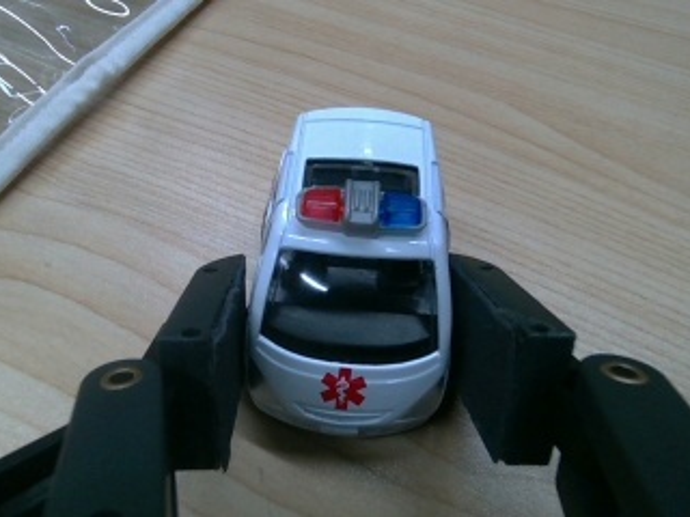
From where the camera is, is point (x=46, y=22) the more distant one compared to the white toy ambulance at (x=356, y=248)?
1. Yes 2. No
1
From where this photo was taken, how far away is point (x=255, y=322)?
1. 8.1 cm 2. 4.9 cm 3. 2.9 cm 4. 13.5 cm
1
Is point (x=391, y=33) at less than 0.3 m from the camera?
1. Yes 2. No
1
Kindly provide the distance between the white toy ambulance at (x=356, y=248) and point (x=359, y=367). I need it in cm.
2.0 cm
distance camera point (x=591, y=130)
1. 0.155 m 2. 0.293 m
1
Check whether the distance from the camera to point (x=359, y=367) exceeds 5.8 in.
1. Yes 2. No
2
